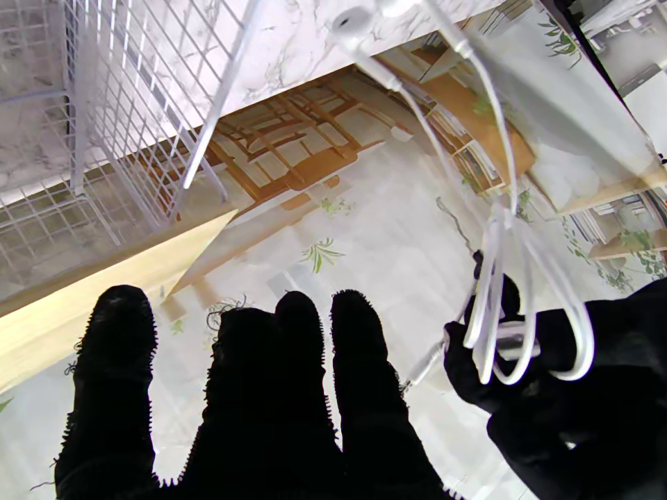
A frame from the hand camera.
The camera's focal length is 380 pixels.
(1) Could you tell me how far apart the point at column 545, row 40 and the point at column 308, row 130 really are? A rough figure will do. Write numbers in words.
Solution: Eighty-eight centimetres.
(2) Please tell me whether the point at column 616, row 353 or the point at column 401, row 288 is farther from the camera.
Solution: The point at column 401, row 288.
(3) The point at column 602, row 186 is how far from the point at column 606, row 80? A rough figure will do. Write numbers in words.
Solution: Thirty-five centimetres.
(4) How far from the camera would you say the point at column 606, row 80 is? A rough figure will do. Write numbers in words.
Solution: One hundred twenty-one centimetres.
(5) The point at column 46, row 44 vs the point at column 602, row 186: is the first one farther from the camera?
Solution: No.
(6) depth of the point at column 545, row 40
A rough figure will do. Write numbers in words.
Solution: One hundred twenty-one centimetres.
